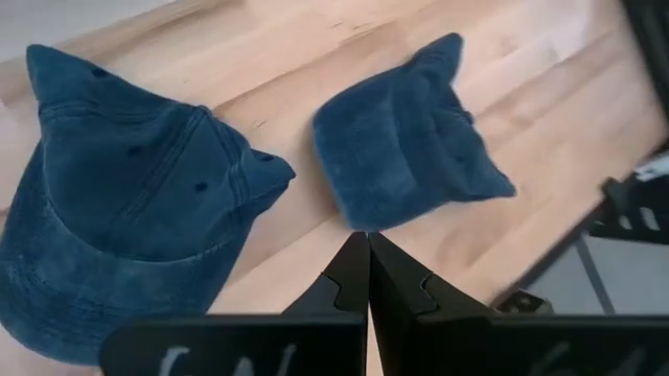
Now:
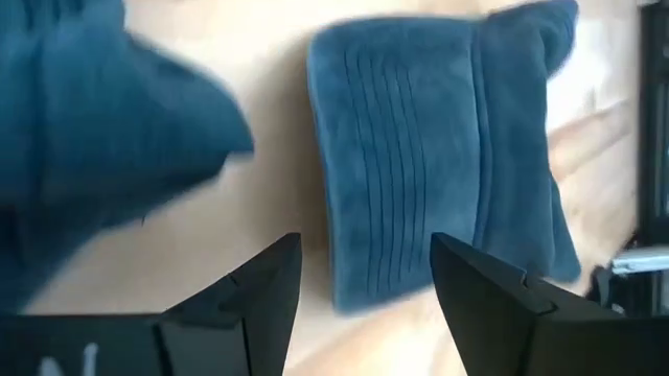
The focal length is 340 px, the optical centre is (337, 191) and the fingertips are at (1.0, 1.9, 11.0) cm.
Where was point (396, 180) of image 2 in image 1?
[354, 169]
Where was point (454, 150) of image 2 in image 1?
[384, 147]
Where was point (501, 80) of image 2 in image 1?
[403, 107]
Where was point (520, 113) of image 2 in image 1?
[413, 120]
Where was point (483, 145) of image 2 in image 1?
[400, 140]
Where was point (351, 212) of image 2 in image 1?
[338, 186]
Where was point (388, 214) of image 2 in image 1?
[355, 183]
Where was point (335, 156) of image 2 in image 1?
[327, 168]
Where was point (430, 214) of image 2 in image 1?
[379, 179]
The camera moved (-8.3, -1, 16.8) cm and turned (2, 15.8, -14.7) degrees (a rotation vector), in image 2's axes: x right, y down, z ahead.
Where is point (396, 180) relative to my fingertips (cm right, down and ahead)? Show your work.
In image 1: (354, 169)
Lens distortion: small
With the camera's turn undone = (354, 169) rotated by (-2, -15.8, 14.7) degrees = (264, 173)
Disparity in x = 264 - 396 = -132 px
Pixels from centre = 264 - 337 = -73 px
Depth = (focal length × move right - pixels from centre × move ahead) / disparity = (340 × (-8.3) - (-73) × 16.8) / (-132) = (-2822 - (-1226.4)) / (-132) = -1595.6 / (-132) = 12.1 cm
Right of the camera = (x - centre x) × depth / focal length = (396 - 337) × 12.1 / 340 = 2.1 cm
Down from the camera = (y - centre y) × depth / focal length = (180 - 191) × 12.1 / 340 = -0.4 cm
Offset = (right, down, depth) - fingertips = (2.1, -0.4, 12.1) - (1.0, 1.9, 11.0) = (1.1, -2.3, 1.1) cm
If I closed now, would that point be between the fingertips? no
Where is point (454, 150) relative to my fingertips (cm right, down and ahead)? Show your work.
In image 1: (384, 147)
Lens distortion: small
With the camera's turn undone = (384, 147) rotated by (-2, -15.8, 14.7) degrees = (299, 160)
Disparity in x = 299 - 454 = -155 px
Pixels from centre = 299 - 337 = -38 px
Depth = (focal length × move right - pixels from centre × move ahead) / disparity = (340 × (-8.3) - (-38) × 16.8) / (-155) = (-2822 - (-638.4)) / (-155) = -2183.6 / (-155) = 14.1 cm
Right of the camera = (x - centre x) × depth / focal length = (454 - 337) × 14.1 / 340 = 4.9 cm
Down from the camera = (y - centre y) × depth / focal length = (150 - 191) × 14.1 / 340 = -1.7 cm
Offset = (right, down, depth) - fingertips = (4.9, -1.7, 14.1) - (1.0, 1.9, 11.0) = (3.9, -3.6, 3.1) cm
If I closed now, would that point be between the fingertips? no
